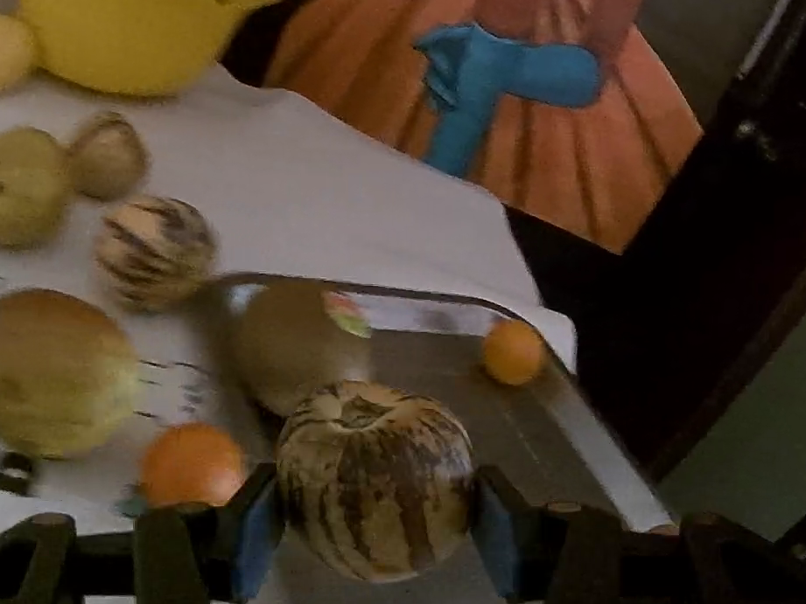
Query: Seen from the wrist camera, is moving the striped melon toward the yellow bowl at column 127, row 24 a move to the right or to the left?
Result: Left
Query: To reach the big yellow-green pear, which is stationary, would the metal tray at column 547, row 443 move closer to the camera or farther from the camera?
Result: Closer
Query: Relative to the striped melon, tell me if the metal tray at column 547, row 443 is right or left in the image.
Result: Right
